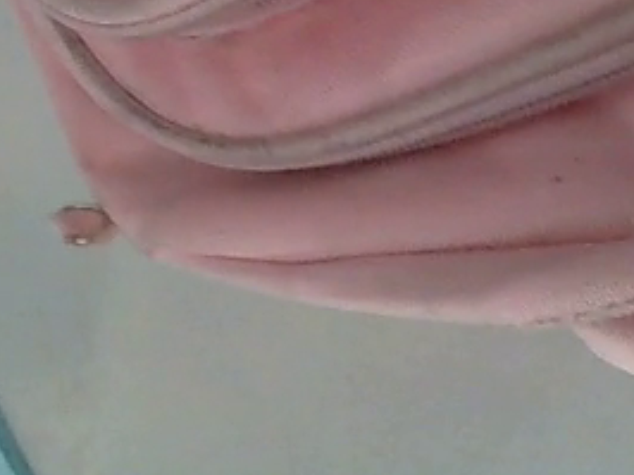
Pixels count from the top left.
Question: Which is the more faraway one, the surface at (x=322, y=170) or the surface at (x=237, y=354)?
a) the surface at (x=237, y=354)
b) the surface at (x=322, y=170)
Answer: a) the surface at (x=237, y=354)

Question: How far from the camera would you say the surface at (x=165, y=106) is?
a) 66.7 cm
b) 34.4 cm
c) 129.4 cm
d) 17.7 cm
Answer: d) 17.7 cm

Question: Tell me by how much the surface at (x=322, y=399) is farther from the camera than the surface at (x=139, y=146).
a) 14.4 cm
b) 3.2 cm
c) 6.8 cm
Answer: c) 6.8 cm

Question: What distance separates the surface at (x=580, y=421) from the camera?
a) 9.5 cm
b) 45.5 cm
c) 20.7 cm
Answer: c) 20.7 cm

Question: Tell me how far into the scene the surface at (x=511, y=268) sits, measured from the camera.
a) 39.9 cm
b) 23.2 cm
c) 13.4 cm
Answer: c) 13.4 cm

